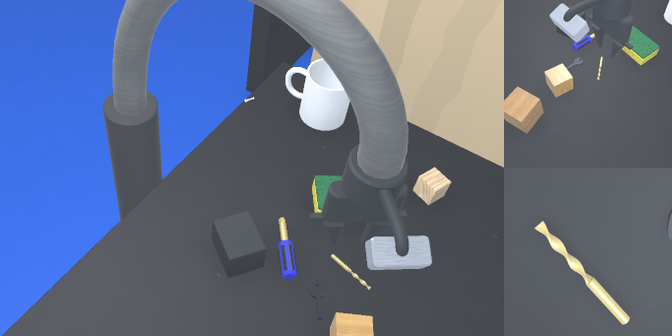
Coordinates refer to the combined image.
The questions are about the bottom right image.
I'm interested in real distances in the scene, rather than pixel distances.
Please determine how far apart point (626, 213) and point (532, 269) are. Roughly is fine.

6 cm

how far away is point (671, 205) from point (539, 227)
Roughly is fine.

6 cm

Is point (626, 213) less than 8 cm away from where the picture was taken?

no

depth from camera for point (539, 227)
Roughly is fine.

18 cm

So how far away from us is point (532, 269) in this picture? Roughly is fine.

19 cm

